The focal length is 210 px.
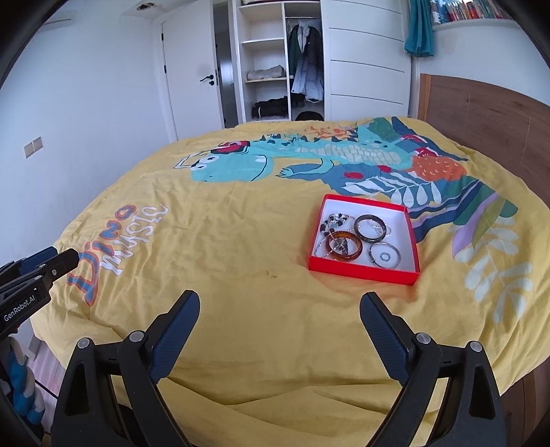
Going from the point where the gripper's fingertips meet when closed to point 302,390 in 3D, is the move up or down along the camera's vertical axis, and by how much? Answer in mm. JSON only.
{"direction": "down", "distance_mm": 164}

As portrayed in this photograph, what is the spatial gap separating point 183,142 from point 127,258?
3.512 ft

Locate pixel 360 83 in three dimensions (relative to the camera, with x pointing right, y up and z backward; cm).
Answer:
(63.4, 118.2, -126.3)

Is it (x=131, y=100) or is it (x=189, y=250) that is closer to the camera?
(x=189, y=250)

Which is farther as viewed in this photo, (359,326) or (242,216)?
(242,216)

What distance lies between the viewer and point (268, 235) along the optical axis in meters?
0.454

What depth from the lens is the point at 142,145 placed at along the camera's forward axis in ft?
5.824

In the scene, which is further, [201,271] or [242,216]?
[242,216]

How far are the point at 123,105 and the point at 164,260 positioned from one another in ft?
6.718

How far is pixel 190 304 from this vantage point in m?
0.094

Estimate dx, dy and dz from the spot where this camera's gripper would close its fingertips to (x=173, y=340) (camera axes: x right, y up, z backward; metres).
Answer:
(-0.046, -0.008, 0.055)

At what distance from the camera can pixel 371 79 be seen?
1.219 metres

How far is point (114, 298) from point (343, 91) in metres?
1.806

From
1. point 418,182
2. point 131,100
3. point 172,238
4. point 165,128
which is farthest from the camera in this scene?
point 165,128

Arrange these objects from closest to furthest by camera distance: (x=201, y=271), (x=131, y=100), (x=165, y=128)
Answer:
(x=201, y=271) < (x=131, y=100) < (x=165, y=128)

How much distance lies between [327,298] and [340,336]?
0.067 meters

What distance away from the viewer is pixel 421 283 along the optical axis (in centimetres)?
30.9

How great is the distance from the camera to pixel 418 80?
1089 millimetres

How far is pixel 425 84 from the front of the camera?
0.937 metres

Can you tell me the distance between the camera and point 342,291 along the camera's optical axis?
0.329 meters

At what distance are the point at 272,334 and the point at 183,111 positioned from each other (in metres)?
2.487

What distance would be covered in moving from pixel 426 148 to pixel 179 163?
1.118m

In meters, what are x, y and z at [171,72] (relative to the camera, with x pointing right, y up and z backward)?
(-1.222, 1.827, -1.618)

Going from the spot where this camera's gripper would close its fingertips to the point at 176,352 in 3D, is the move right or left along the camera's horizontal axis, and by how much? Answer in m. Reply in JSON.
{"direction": "left", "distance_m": 0.046}

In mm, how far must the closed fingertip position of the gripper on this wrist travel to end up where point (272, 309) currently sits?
202

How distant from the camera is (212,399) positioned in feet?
0.693

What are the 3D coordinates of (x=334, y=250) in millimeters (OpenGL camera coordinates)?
(107, -30, -403)
